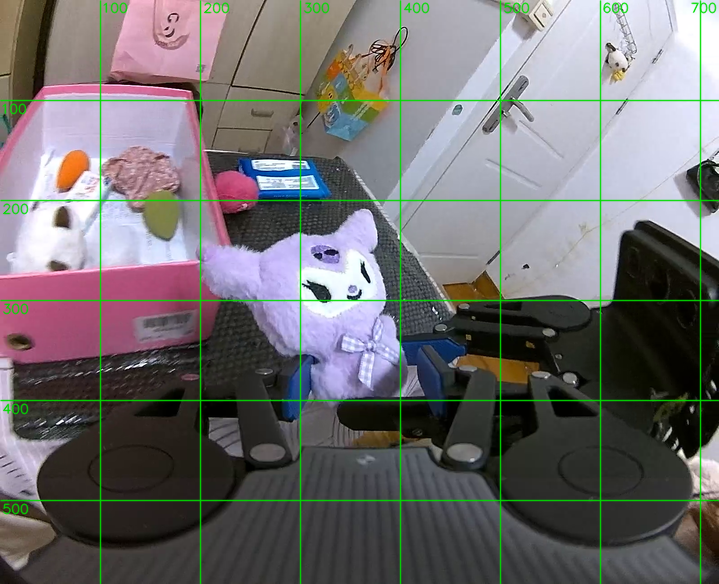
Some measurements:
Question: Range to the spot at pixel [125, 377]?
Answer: From the lens, the spot at pixel [125, 377] is about 208 millimetres away.

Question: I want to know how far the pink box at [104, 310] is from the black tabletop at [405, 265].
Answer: The estimated distance from the black tabletop at [405, 265] to the pink box at [104, 310] is 399 millimetres.

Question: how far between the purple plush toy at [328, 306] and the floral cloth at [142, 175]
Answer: The distance of the purple plush toy at [328, 306] from the floral cloth at [142, 175] is about 303 millimetres.

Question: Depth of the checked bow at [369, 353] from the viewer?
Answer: The picture puts the checked bow at [369, 353] at a depth of 151 millimetres.

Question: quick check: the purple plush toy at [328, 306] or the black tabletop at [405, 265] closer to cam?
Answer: In the depth comparison of the purple plush toy at [328, 306] and the black tabletop at [405, 265], the closer one is the purple plush toy.

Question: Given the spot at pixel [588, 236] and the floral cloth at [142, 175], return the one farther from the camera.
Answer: For the spot at pixel [588, 236] versus the floral cloth at [142, 175], the deeper object is the spot at pixel [588, 236].

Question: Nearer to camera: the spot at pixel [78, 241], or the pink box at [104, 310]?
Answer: Checking the spot at pixel [78, 241] against the pink box at [104, 310], the one with less depth is the pink box at [104, 310].

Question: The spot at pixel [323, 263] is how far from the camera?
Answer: The picture puts the spot at pixel [323, 263] at a depth of 167 millimetres.

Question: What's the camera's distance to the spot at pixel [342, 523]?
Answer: Along the camera's viewing axis, the spot at pixel [342, 523] is 40 millimetres out.

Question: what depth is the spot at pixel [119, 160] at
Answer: The camera sees the spot at pixel [119, 160] at a depth of 300 millimetres.

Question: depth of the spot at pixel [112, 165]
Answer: Measured from the camera, the spot at pixel [112, 165] is 294 millimetres away.

